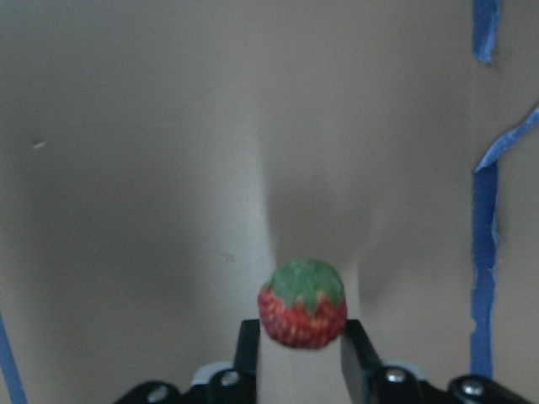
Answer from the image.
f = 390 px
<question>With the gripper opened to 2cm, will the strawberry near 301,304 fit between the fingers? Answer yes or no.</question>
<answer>No</answer>
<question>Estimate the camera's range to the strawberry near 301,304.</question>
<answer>144mm from the camera.</answer>
